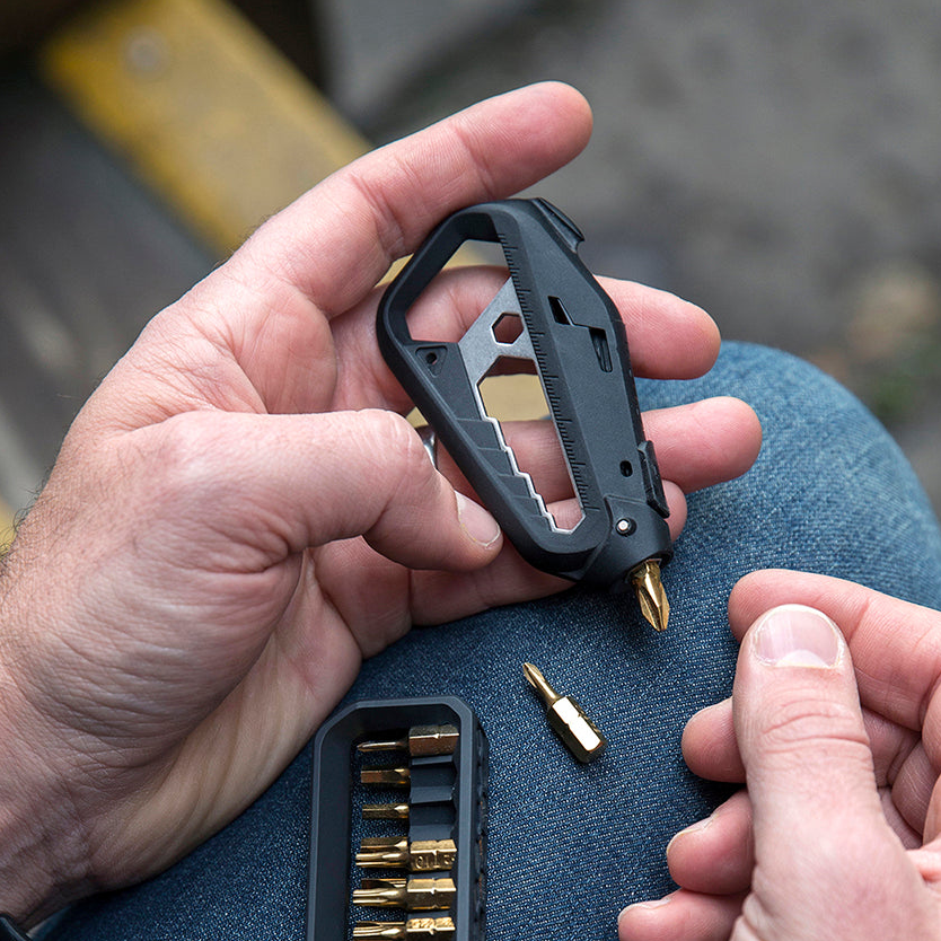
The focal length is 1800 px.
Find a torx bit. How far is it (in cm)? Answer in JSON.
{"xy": [407, 934], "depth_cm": 40.7}
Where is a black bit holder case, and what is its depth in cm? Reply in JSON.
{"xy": [429, 819], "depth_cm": 42.2}
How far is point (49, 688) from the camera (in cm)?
41.6
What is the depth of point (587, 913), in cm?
41.6
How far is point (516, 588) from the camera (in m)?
0.443
